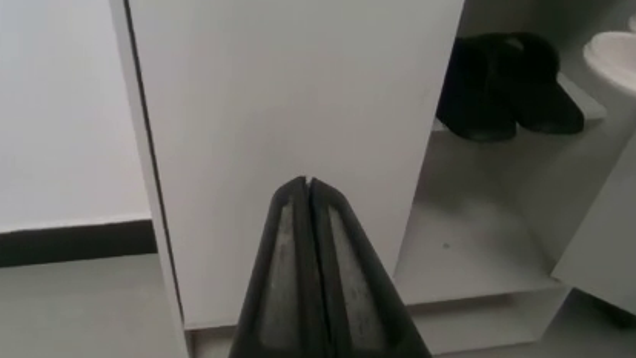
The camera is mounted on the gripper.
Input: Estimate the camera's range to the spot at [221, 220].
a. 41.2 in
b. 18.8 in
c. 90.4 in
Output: b.
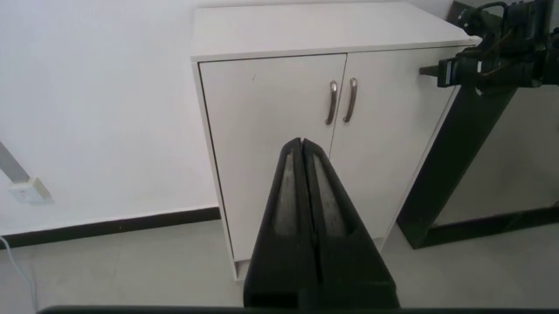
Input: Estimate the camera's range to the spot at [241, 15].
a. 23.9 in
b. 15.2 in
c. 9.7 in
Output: a.
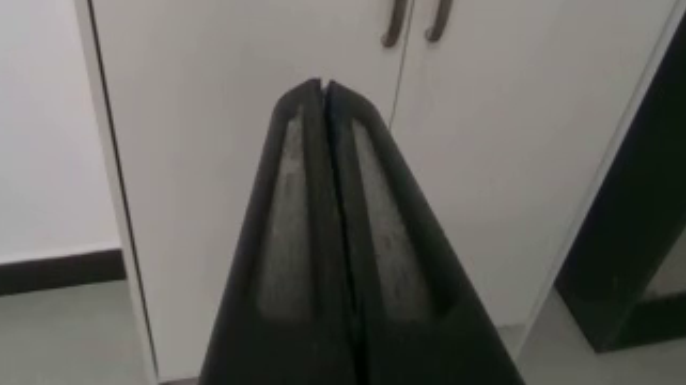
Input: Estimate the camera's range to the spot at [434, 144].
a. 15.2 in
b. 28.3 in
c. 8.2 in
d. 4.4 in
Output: b.
